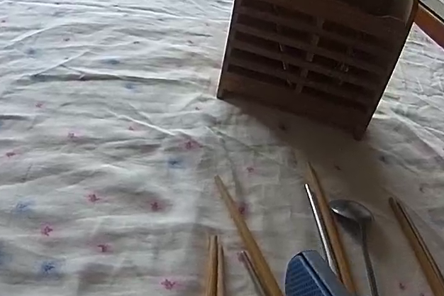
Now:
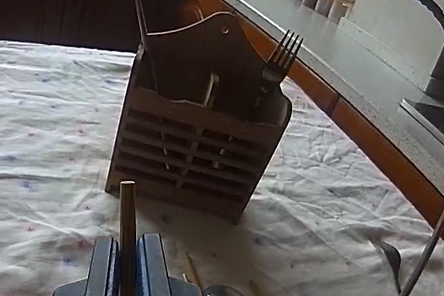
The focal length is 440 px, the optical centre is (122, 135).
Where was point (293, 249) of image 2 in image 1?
[421, 172]
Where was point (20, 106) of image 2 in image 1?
[124, 18]
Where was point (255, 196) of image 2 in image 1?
[379, 114]
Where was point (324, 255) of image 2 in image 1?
out of view
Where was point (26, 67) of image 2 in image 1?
out of view
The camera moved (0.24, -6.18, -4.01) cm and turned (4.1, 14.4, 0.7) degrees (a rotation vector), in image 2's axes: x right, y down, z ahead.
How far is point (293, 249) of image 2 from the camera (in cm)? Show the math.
Match in image 1: (421, 172)
Lens distortion: too large to triangulate
Depth ≈ 41.8 cm
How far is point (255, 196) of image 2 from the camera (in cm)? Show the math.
Match in image 1: (379, 114)
Lens distortion: too large to triangulate
Depth ≈ 47.9 cm
